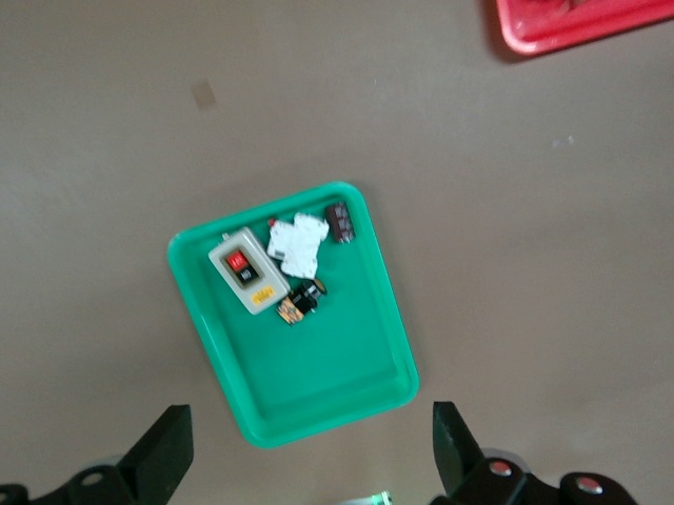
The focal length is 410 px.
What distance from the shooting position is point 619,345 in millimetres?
625

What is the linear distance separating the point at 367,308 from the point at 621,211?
1.281 feet

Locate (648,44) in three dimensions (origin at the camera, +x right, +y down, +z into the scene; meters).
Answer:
(0.404, -0.279, 0.532)

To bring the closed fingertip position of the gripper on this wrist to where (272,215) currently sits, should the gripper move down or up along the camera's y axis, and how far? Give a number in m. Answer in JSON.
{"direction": "up", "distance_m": 0.117}

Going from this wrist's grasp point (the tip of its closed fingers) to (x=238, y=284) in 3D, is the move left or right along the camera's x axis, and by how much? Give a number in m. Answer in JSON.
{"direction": "left", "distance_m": 0.117}

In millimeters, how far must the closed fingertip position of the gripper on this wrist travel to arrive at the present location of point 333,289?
405

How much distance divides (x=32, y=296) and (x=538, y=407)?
0.756 metres

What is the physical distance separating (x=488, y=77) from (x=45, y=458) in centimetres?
82.4

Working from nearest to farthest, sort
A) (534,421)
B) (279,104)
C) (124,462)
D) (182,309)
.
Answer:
1. (124,462)
2. (279,104)
3. (182,309)
4. (534,421)

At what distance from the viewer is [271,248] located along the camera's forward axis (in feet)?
1.700

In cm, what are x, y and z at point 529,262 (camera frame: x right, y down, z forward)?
(27.2, 0.8, 58.5)

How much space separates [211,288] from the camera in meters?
0.557

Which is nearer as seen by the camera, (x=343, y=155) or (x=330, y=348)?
(x=343, y=155)

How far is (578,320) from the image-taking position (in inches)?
24.05

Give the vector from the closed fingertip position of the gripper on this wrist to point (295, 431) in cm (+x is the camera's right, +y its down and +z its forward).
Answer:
(-5.4, 19.0, 42.1)

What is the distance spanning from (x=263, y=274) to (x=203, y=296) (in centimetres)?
10.1

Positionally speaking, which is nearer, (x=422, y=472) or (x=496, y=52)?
(x=496, y=52)

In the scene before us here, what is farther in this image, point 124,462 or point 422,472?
point 422,472

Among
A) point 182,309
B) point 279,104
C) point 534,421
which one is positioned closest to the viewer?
point 279,104

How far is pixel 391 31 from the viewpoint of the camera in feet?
1.662

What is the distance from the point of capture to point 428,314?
23.24 inches

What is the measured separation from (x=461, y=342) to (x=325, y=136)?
1.162 feet

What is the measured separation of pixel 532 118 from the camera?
0.542 metres

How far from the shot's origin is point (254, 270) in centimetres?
50.8

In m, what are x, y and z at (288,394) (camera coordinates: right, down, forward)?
(-0.077, 0.202, 0.600)

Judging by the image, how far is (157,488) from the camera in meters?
0.122

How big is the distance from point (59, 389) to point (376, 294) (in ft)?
1.546
